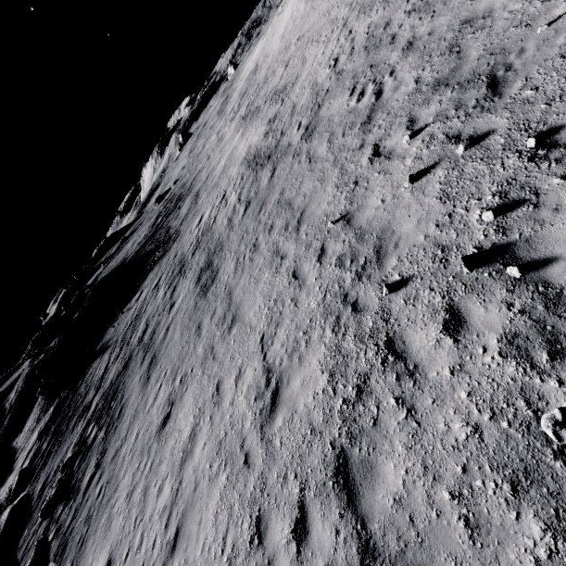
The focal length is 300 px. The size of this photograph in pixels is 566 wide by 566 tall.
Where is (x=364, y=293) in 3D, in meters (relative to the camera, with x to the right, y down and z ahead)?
(1.72, 0.22, 6.23)

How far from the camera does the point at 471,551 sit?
3.21m

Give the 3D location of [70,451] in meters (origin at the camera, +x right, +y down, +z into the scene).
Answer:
(-11.79, 9.38, 16.45)

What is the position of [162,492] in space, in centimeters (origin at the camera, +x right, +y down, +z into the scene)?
(-346, 602, 847)

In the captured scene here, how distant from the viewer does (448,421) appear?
3.96 metres

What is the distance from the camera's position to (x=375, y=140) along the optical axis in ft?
28.8

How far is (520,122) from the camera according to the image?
5326 millimetres

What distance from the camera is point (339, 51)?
610 inches

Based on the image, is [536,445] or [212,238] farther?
[212,238]

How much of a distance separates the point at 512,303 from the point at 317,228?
5.68 metres

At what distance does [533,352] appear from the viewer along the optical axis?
363 cm

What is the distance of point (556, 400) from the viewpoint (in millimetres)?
3269

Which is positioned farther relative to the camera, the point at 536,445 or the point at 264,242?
the point at 264,242

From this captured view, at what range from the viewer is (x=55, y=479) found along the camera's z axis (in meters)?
15.9

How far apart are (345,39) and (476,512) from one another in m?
19.6

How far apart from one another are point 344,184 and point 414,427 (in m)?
6.91

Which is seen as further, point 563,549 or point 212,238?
point 212,238

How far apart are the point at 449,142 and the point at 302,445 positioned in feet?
22.9

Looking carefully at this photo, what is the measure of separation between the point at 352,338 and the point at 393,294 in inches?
46.3

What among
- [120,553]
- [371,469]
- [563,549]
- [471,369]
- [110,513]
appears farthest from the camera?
[110,513]

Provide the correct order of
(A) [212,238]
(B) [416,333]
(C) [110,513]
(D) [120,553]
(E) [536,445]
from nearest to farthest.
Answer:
(E) [536,445] < (B) [416,333] < (D) [120,553] < (C) [110,513] < (A) [212,238]

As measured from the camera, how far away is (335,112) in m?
12.1

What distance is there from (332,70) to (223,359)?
1486 cm
